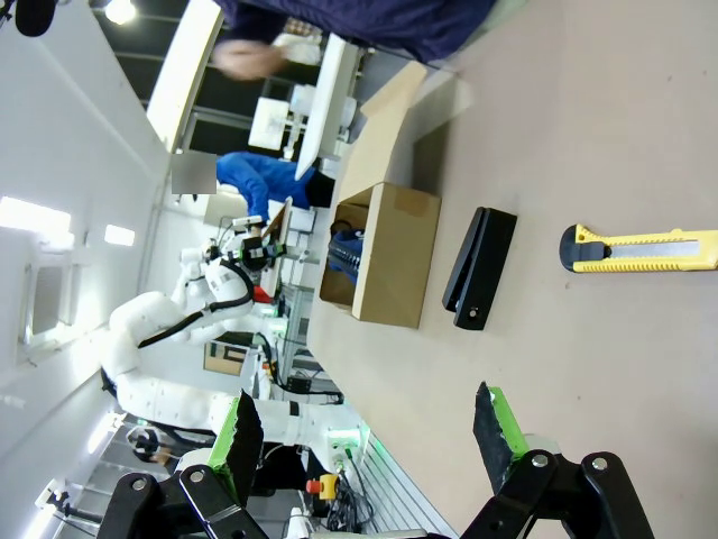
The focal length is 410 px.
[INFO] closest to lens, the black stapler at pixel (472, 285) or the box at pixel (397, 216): the black stapler
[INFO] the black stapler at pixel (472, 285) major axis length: 12.1 centimetres
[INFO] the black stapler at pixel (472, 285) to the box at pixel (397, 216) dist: 16.8 centimetres
